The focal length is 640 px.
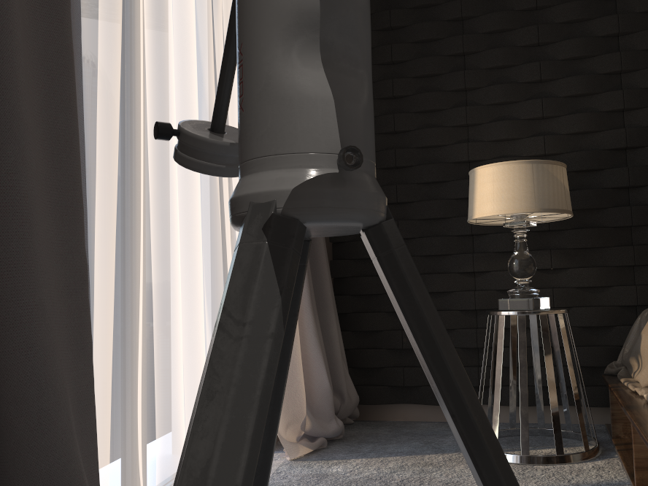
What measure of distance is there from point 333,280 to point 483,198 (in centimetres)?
123

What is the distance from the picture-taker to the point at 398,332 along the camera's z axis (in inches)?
136

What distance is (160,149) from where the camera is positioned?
174 centimetres

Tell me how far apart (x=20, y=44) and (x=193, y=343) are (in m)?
1.09

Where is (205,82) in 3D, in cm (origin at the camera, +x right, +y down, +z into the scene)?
(-38, -52, 210)

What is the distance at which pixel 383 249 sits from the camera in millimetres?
399

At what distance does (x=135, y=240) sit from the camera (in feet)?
5.24

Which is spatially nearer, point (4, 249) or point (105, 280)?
point (4, 249)

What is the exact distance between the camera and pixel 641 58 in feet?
10.3

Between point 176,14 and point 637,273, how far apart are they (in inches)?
97.3

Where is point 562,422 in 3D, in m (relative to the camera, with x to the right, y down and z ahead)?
(1.23, 0.92, 3.22)

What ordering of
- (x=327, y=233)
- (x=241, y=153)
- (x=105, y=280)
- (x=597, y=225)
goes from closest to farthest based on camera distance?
(x=241, y=153)
(x=327, y=233)
(x=105, y=280)
(x=597, y=225)

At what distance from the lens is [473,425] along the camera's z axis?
0.39 meters

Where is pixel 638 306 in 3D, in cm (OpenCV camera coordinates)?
(157, 32, 310)

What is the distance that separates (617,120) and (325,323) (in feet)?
6.01

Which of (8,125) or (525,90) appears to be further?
(525,90)

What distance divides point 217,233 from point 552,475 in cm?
151

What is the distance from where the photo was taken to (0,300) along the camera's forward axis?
0.89m

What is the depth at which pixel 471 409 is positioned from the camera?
0.39 meters

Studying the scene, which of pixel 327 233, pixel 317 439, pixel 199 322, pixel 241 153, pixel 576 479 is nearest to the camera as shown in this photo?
pixel 241 153

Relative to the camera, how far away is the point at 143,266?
1.69 metres

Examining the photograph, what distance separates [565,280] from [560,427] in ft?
3.08

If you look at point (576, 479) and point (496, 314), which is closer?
point (576, 479)
